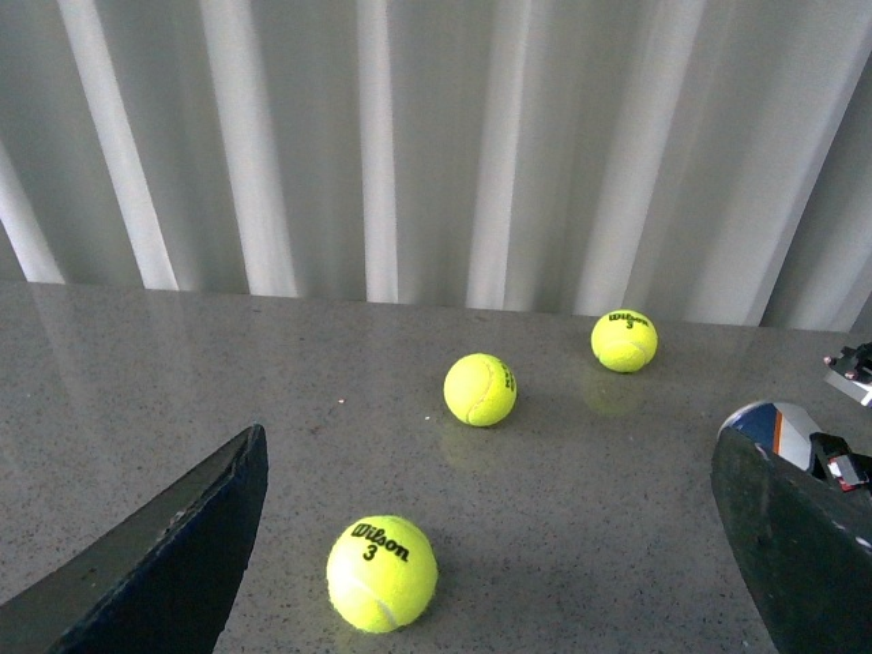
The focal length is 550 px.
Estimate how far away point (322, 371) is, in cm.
57.7
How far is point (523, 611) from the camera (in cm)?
35.8
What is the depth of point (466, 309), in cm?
71.4
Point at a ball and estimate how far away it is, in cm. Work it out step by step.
Location: (383, 572)
Endpoints: (327, 580), (436, 567)
Apparent size = √((436 - 327)² + (580 - 567)²) = 110 px
Physical size ≈ 6.7 cm
Distance from the camera = focal length × physical size / apparent size = 550 × 6.7 / 110 = 33.5 cm
